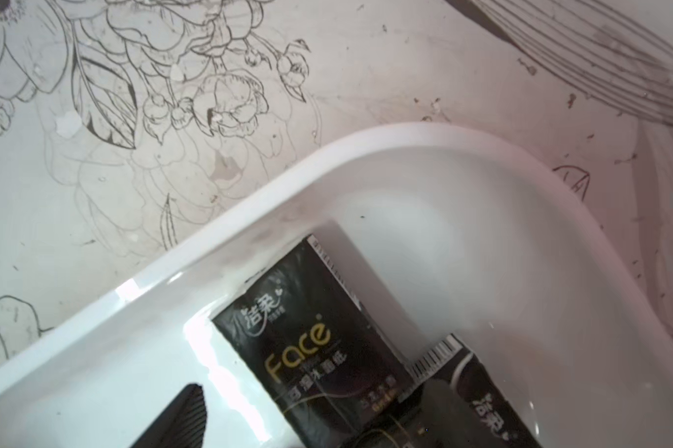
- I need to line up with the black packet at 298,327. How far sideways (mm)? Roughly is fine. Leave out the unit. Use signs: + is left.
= 7
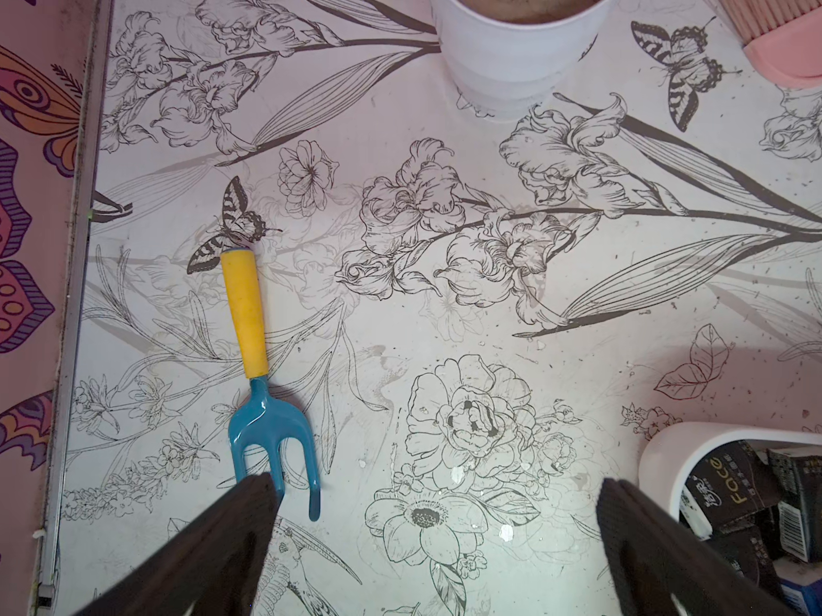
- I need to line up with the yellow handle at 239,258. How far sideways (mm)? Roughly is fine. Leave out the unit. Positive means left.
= 168
